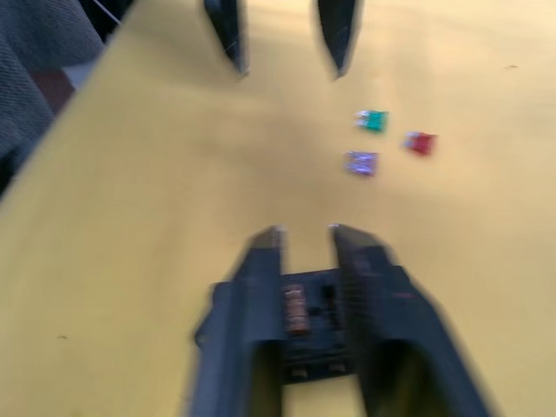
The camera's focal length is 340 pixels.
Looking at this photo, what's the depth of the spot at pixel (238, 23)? 14.0 centimetres
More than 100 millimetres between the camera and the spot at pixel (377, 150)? yes
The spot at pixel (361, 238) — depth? 8.8 centimetres
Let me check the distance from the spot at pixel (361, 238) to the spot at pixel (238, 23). 10.6 centimetres
